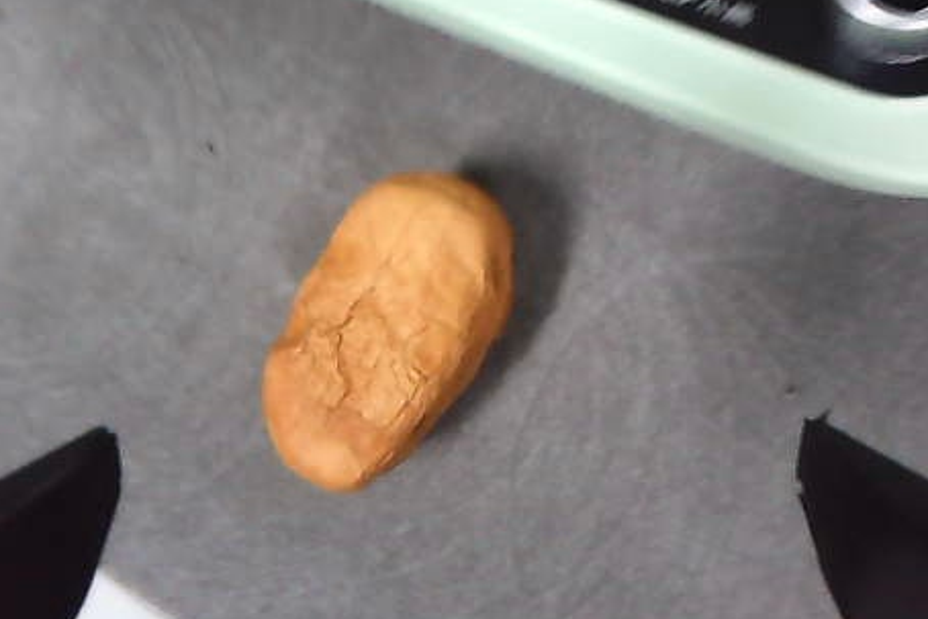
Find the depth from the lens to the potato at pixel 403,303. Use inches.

About 9.5 in.

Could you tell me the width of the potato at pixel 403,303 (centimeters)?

5.3 cm, roughly.

